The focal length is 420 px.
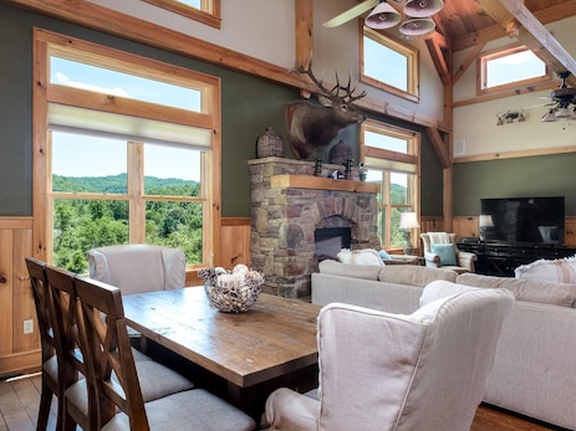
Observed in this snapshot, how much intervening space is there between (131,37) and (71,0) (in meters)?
0.55

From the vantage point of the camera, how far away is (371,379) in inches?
48.9

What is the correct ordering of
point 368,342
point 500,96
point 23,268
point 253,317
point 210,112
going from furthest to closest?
point 500,96 → point 210,112 → point 23,268 → point 253,317 → point 368,342

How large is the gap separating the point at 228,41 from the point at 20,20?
2.03 meters

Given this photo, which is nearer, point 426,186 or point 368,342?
point 368,342

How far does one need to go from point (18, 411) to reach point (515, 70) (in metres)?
8.59

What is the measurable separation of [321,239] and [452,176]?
13.7ft

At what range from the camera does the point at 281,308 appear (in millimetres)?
2477

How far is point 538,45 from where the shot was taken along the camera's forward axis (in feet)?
14.9

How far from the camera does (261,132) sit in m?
5.30

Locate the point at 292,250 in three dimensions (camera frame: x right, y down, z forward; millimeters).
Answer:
(71, 409, 4923)

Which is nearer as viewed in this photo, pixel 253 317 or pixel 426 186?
pixel 253 317

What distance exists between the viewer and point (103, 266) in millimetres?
2983

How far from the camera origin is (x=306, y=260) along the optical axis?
5.07m

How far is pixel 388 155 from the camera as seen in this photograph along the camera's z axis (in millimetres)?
7232

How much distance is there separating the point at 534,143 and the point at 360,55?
3.62m

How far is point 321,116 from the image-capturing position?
5.40 m

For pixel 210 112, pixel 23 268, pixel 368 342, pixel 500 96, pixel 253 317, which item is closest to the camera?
pixel 368 342

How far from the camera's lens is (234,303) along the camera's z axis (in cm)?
234

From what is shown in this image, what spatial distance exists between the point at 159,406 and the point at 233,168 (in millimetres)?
3601

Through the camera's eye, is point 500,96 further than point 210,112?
Yes

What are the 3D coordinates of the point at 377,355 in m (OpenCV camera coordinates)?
(0.27, 0.42, 1.22)

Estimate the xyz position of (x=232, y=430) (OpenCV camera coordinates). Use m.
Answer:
(-0.20, 0.80, 1.58)
